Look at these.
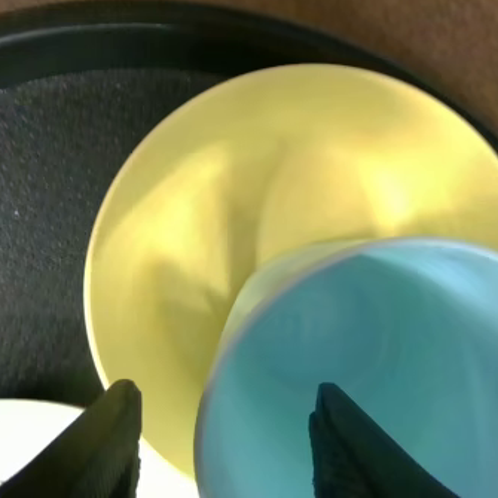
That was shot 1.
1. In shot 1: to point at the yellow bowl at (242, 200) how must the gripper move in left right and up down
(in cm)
1 to the right, 1 up
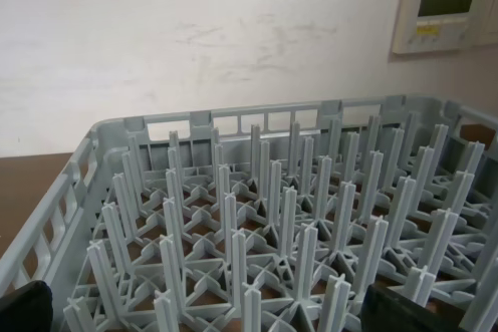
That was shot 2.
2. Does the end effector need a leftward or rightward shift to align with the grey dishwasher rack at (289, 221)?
right
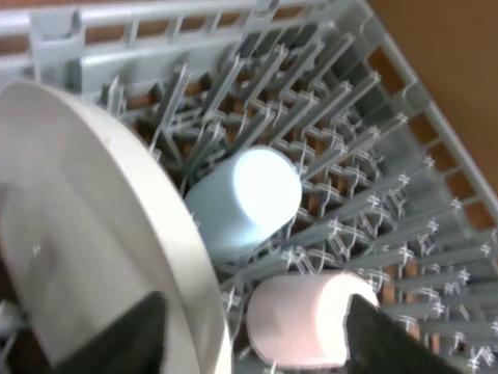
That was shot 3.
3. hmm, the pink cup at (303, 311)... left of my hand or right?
right
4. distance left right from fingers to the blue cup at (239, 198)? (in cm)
1 to the left
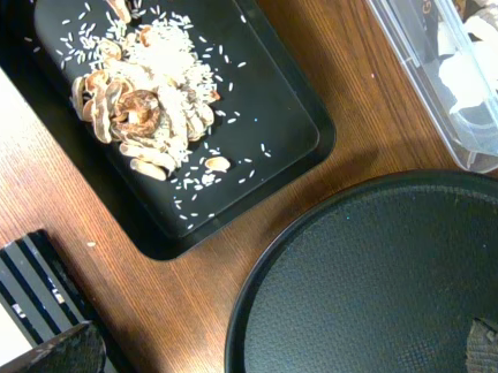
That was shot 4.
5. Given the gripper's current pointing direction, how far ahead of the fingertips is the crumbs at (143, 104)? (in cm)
24
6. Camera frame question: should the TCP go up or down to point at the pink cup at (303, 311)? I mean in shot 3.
down
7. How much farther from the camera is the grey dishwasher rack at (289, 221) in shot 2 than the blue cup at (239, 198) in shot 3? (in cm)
9
